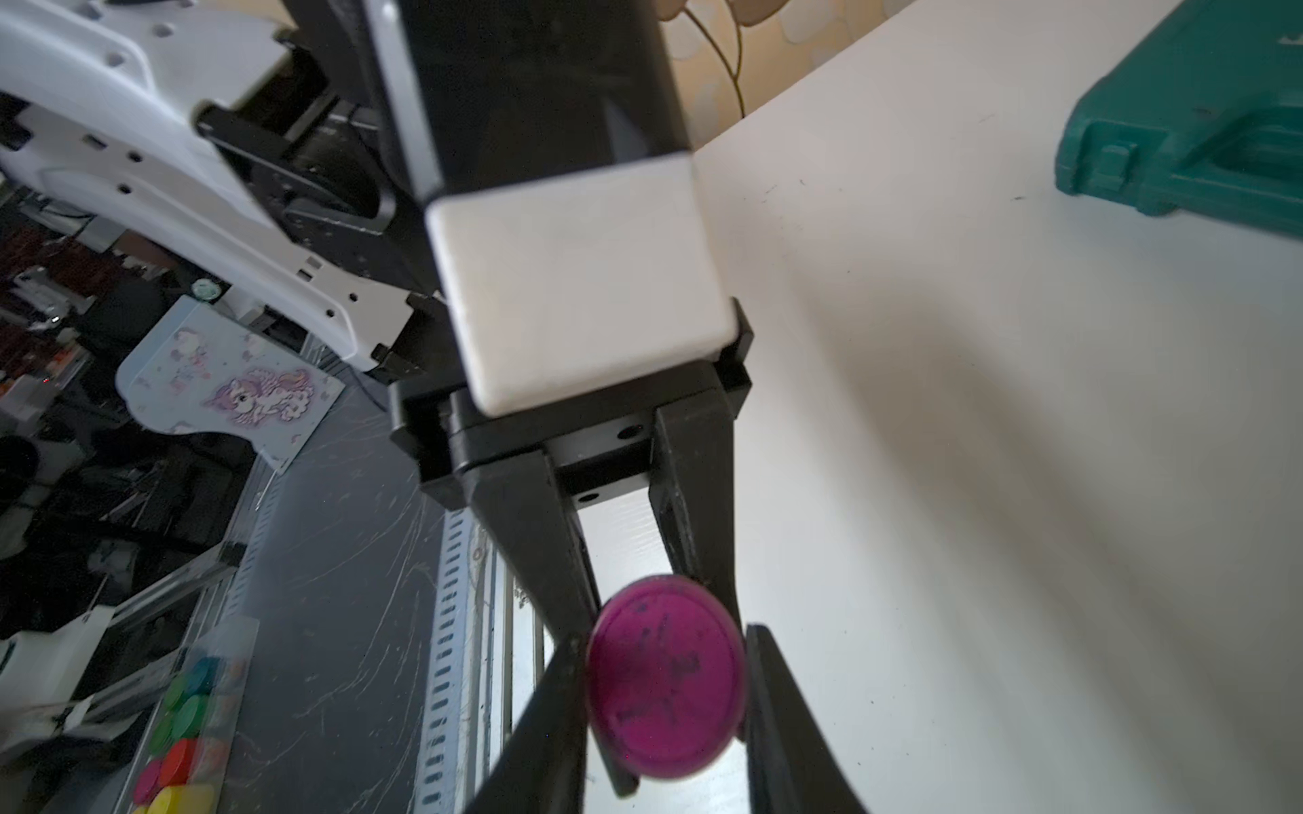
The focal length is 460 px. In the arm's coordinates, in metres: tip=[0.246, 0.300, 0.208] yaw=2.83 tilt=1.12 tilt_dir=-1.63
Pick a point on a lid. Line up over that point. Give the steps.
Lid: at (667, 656)
Where the gripper would land: (660, 660)
Offset right in the image ≈ 0.004 m
Offset up in the image ≈ 0.000 m
Image right, in the arm's axes = (cos(yaw), sin(yaw)) = (cos(2.83), sin(2.83)) = (-0.952, 0.307)
Image up, in the arm's axes = (-sin(yaw), cos(yaw)) = (-0.307, -0.952)
Move = offset right · image right + offset up · image up = 0.004 · (-0.952, 0.307) + 0.000 · (-0.307, -0.952) = (-0.004, 0.001) m
Target = tip + move = (0.246, 0.300) + (-0.004, 0.001) = (0.242, 0.301) m
Distance to move = √((-0.004)² + 0.001²) = 0.004 m
Lined up to begin with (within 0.02 m)? 0.004 < 0.02, so yes
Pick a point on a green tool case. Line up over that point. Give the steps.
Green tool case: at (1183, 131)
Where the gripper would land: (660, 660)
Offset right in the image ≈ 0.240 m
Offset up in the image ≈ 0.240 m
Image right, in the arm's axes = (cos(yaw), sin(yaw)) = (cos(2.83), sin(2.83)) = (-0.952, 0.307)
Image up, in the arm's axes = (-sin(yaw), cos(yaw)) = (-0.307, -0.952)
Move = offset right · image right + offset up · image up = 0.240 · (-0.952, 0.307) + 0.240 · (-0.307, -0.952) = (-0.302, -0.155) m
Target = tip + move = (0.246, 0.300) + (-0.302, -0.155) = (-0.056, 0.145) m
Distance to move = √((-0.302)² + (-0.155)²) = 0.339 m
Lined up to begin with (within 0.02 m)? 0.339 ≥ 0.02, so no
